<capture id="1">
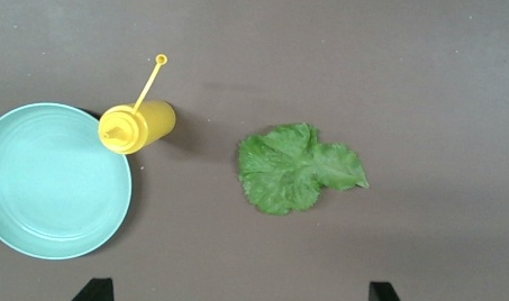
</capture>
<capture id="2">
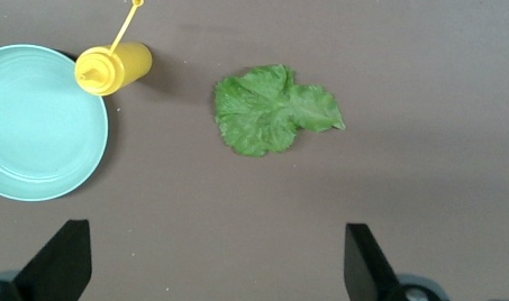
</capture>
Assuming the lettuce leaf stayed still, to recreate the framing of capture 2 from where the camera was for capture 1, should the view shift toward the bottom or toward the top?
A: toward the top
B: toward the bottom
B
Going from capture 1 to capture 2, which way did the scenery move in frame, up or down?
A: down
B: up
B
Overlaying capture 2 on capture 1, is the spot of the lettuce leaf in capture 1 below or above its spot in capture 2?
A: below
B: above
A
